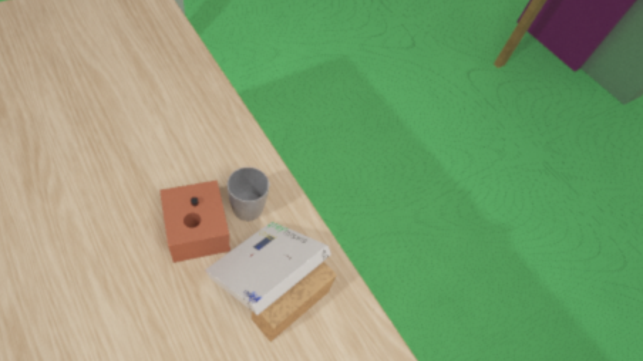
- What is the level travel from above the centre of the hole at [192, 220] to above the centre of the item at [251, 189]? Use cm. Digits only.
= 8.3
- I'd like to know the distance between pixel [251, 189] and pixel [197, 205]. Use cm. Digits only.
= 9.1
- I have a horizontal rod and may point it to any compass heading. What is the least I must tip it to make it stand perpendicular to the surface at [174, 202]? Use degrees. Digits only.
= 90
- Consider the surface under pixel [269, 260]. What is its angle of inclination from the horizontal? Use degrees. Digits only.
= 39
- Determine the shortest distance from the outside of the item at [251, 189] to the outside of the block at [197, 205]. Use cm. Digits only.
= 1.0
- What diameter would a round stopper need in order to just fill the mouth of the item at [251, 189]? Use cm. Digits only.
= 5.1
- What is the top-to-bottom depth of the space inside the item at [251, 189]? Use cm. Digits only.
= 5.4
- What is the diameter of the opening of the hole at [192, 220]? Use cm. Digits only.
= 2.2
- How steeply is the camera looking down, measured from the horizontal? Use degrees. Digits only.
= 55
